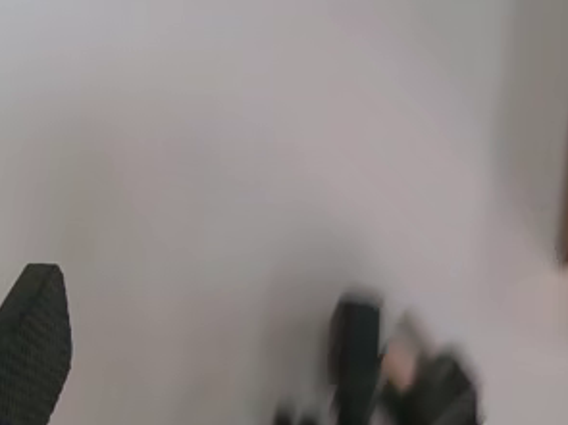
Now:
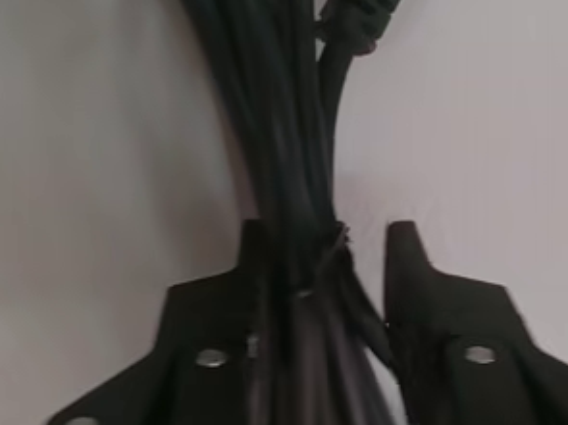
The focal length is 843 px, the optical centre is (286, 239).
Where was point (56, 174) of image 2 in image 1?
out of view
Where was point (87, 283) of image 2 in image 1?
out of view
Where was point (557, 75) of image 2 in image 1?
out of view
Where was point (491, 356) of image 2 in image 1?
on the gripper
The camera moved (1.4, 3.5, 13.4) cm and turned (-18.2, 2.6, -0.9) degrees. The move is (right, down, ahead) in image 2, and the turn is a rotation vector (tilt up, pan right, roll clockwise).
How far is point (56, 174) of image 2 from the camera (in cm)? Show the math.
Match in image 1: out of view, so can't triangulate
Depth by eye ≈ 16.4 cm
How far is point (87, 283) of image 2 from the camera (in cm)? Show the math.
Match in image 1: out of view, so can't triangulate
Depth by eye ≈ 16.8 cm
